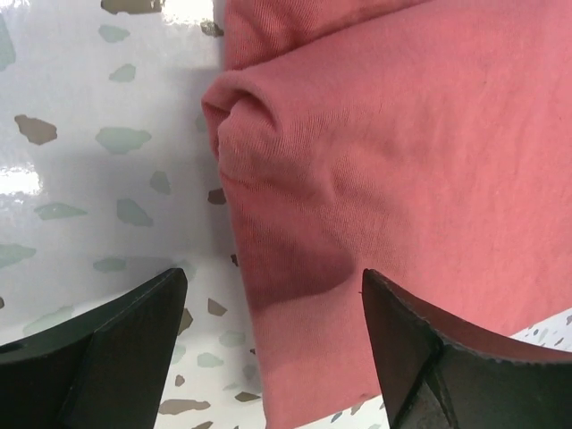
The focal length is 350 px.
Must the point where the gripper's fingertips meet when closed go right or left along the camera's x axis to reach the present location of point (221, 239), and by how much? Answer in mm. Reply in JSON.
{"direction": "left", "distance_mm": 23}

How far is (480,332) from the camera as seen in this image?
8.1cm

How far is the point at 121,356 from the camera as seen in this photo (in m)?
0.090

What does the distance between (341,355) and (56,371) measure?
13.3 cm

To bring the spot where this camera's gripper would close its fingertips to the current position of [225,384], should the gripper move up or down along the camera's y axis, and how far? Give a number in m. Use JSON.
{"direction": "down", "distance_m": 0.072}

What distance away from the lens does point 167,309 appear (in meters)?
0.124

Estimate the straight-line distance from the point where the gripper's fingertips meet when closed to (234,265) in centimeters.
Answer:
2.5

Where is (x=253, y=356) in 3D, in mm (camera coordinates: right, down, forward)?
(-22, 79, 198)

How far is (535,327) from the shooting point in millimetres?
356

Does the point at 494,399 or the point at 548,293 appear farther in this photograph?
the point at 548,293

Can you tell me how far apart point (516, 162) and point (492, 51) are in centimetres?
6.3

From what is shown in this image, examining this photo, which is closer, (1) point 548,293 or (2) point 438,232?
(2) point 438,232

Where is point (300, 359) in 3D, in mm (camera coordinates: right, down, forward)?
(4, 66, 162)

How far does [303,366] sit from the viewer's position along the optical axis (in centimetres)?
16.5

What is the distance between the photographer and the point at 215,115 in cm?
11.5

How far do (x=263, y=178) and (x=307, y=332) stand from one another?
0.265 ft

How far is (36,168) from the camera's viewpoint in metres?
0.114

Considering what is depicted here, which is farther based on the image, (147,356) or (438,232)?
(438,232)

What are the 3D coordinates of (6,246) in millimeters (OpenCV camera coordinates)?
(-100, 10, 121)

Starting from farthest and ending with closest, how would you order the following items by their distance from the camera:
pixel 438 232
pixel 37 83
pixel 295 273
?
pixel 438 232, pixel 295 273, pixel 37 83

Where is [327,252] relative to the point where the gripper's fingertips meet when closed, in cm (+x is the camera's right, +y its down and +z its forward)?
(2.3, -1.0, -0.7)

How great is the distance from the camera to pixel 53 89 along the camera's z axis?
10.7 cm

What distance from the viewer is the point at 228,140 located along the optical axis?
98mm

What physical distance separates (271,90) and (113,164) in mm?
66

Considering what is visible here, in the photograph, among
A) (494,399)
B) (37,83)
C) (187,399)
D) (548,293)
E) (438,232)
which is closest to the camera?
(494,399)

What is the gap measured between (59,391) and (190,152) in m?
0.089

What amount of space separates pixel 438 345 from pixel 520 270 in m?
0.172
